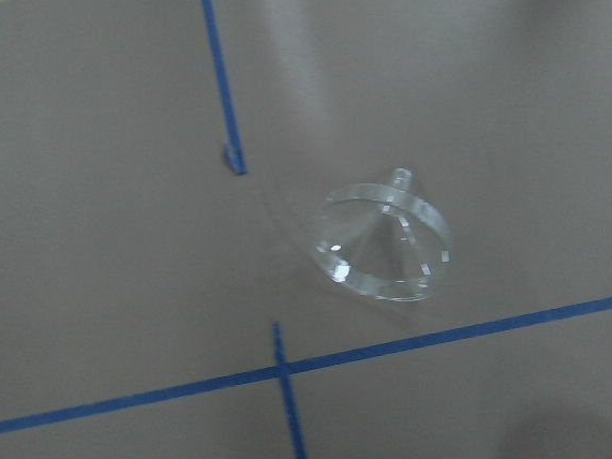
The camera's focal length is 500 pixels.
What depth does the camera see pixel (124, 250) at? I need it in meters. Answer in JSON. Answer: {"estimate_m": 0.462}
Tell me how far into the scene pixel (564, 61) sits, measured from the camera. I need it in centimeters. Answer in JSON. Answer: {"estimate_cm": 46.1}
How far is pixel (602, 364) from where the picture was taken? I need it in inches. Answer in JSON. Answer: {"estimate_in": 16.3}
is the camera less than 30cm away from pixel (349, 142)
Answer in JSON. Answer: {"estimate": false}
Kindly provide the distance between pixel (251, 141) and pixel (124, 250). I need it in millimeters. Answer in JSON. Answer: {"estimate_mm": 155}
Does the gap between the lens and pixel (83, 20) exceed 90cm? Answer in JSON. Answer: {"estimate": false}
